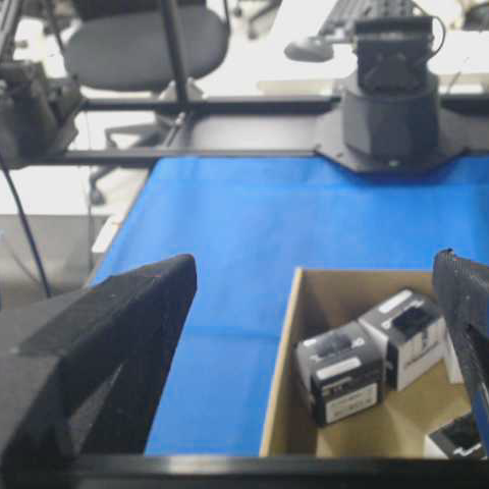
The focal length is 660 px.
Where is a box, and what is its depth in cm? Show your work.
Location: (340, 362)
Opposite edges: (300, 388), (382, 355)
Size in pixels = sqrt((382 - 300)**2 + (388 - 355)**2) = 88 px
Real size ~ 7.0 cm
Distance from the camera = focal length * real size / size in pixels = 660 * 7.0 / 88 = 52.5 cm
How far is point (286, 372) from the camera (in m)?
0.497
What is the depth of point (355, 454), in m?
0.499
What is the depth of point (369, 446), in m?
0.505
